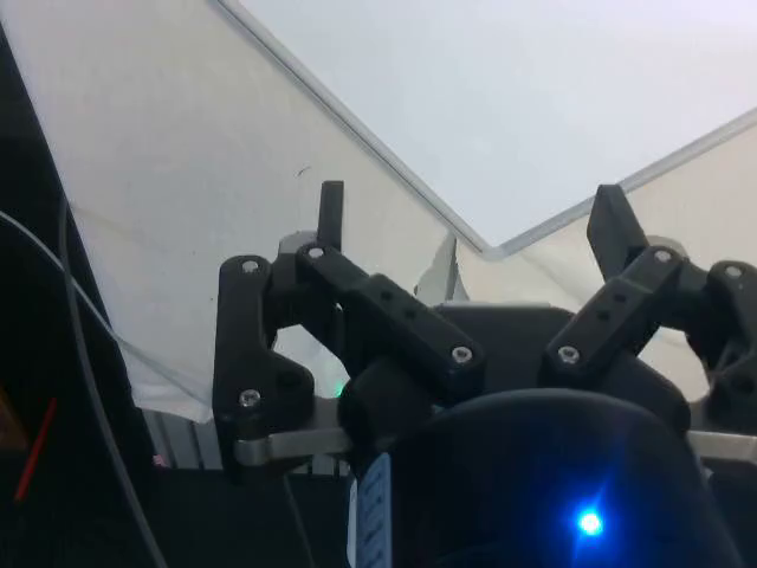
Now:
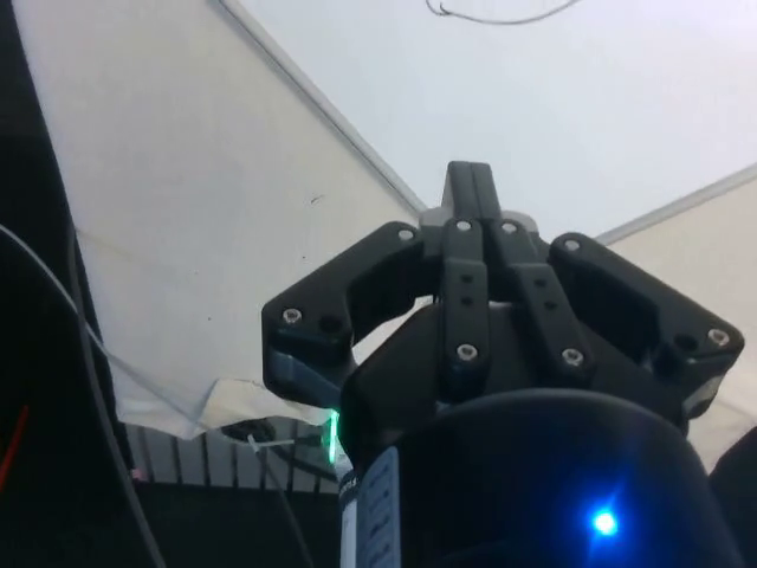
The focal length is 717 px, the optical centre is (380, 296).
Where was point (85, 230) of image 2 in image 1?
[82, 212]
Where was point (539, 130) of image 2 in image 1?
[521, 85]
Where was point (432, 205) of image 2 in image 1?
[419, 170]
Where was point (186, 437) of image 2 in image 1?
[201, 421]
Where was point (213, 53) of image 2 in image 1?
[185, 23]
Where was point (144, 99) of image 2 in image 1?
[124, 75]
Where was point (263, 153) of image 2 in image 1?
[245, 124]
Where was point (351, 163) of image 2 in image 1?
[334, 131]
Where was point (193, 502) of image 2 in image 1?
[214, 487]
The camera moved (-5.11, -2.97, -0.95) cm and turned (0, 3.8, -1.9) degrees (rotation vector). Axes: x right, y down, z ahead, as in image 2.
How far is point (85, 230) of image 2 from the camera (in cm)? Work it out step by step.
Match in image 1: (82, 212)
Lens distortion: small
Corrected for the turn = (82, 212) rotated by (0, -3.8, 1.9) degrees = (28, 198)
Parallax in x = 28 - 85 = -57 px
Pixels from centre = 28 - 380 = -352 px
Depth = (focal length × move right - pixels from centre × move ahead) / parallax = (717 × (-5.11) - (-352) × (-0.95)) / (-57) = (-3663.87 - 334.4) / (-57) = -3998.27 / (-57) = 70.1 cm
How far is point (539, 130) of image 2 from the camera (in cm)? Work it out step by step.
Match in image 1: (521, 85)
Lens distortion: small
Corrected for the turn = (521, 85) rotated by (0, -3.8, 1.9) degrees = (479, 91)
Parallax in x = 479 - 539 = -60 px
Pixels from centre = 479 - 380 = 99 px
Depth = (focal length × move right - pixels from centre × move ahead) / parallax = (717 × (-5.11) - 99 × (-0.95)) / (-60) = (-3663.87 - (-94.05)) / (-60) = -3569.82 / (-60) = 59.5 cm
